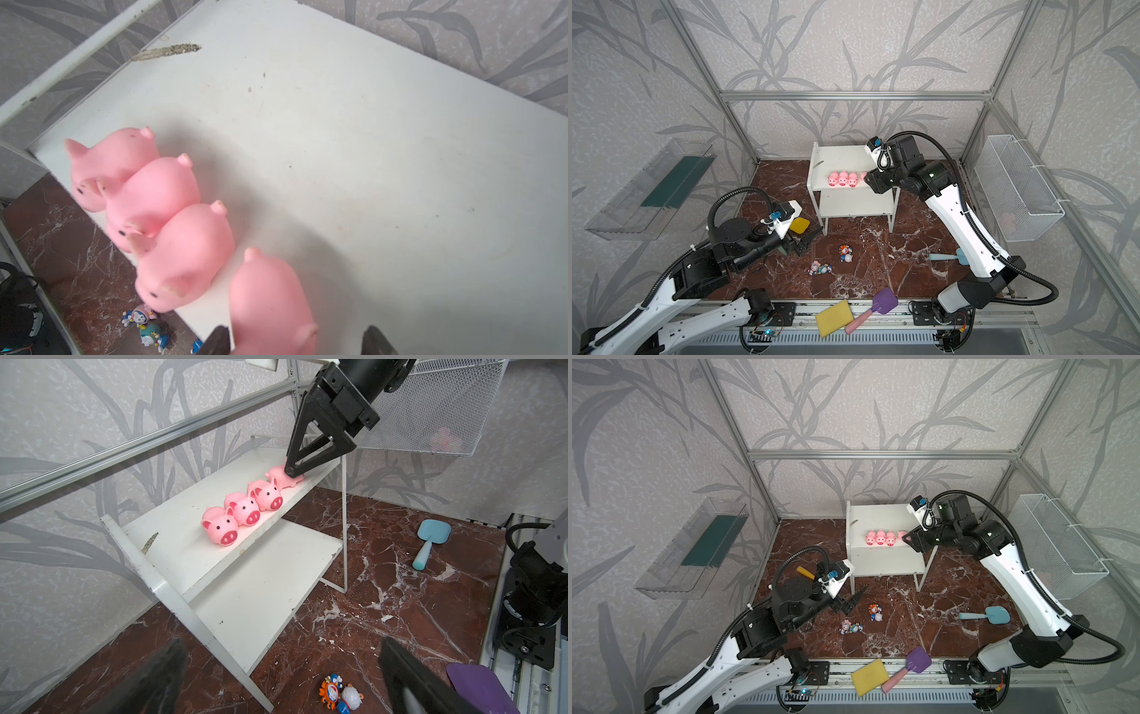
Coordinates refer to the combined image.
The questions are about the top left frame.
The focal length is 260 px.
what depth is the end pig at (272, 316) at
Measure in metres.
around 0.089m
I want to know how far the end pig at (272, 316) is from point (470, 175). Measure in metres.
around 0.117m
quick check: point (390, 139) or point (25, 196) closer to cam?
point (390, 139)
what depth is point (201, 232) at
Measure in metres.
around 0.108m
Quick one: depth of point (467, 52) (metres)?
around 0.432m
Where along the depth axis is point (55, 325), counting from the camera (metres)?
around 0.451m
